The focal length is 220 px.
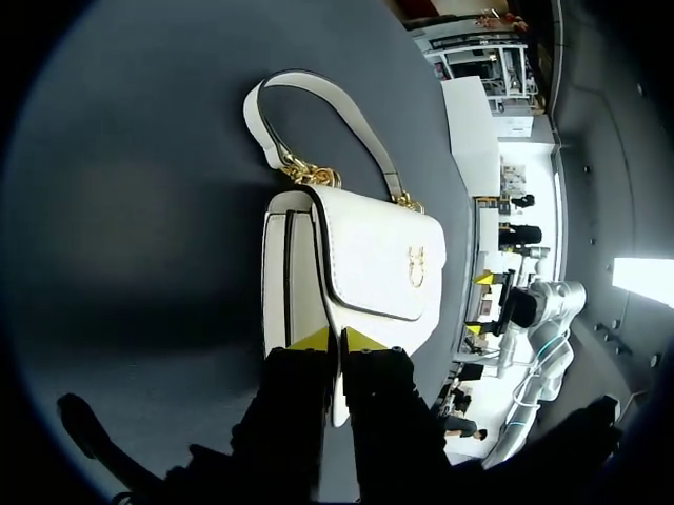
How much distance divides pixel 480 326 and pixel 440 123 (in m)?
0.50

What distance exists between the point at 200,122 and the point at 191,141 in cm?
1.3

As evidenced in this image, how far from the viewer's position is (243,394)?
123 mm

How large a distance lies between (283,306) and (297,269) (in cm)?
2.5

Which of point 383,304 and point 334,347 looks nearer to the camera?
point 334,347

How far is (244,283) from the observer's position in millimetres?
126

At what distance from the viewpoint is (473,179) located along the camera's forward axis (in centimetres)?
62.3

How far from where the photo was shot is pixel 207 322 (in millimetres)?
107

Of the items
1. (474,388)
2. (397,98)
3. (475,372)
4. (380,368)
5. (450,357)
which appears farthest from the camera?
(474,388)

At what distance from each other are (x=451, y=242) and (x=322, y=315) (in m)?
0.54

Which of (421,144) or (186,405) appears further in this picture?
(421,144)

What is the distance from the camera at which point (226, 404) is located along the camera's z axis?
11.2 cm

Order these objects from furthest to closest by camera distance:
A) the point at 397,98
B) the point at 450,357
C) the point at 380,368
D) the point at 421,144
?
1. the point at 450,357
2. the point at 421,144
3. the point at 397,98
4. the point at 380,368

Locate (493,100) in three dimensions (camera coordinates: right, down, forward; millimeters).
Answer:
(2721, -2615, 2461)

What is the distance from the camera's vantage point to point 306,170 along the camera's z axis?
14.0 cm

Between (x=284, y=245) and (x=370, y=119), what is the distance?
185mm

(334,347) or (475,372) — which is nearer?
(334,347)

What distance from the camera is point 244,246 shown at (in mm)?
125

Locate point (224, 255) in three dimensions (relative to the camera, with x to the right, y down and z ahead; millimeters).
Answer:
(-63, 2, 115)

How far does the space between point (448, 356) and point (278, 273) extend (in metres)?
0.89

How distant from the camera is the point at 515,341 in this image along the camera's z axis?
4.090ft

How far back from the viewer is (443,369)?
732 mm

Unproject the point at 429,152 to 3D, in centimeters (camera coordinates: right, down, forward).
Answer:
(18.2, -19.5, 38.1)
